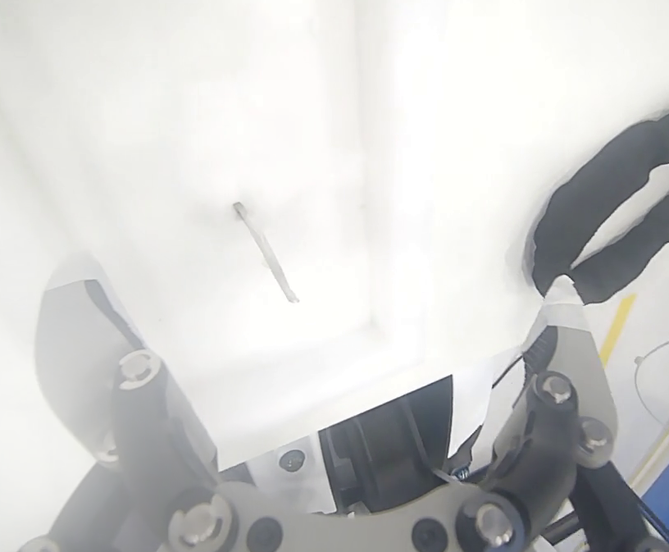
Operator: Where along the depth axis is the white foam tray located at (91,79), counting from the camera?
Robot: 5.1 inches
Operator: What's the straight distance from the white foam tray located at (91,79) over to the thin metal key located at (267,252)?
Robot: 3.6 inches
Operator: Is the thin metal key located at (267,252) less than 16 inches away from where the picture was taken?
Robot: yes
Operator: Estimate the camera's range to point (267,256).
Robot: 7.1 inches
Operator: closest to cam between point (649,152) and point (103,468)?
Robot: point (103,468)
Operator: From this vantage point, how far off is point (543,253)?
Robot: 10.5 inches
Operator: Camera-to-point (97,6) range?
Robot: 4.7 inches
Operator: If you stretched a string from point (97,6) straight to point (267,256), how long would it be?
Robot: 4.2 inches
